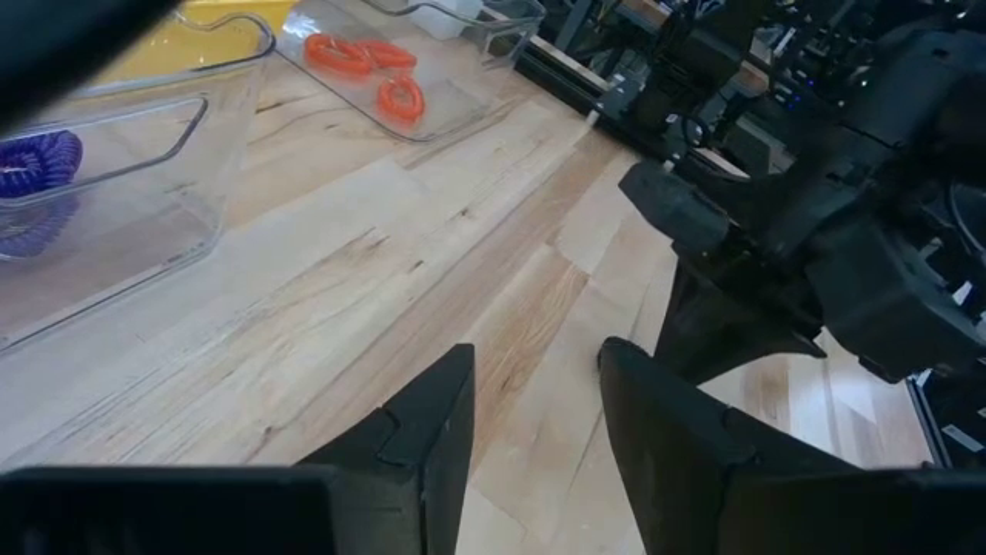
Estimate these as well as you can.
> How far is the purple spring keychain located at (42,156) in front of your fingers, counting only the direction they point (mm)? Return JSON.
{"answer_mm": 124}
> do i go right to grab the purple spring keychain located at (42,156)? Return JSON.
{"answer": false}
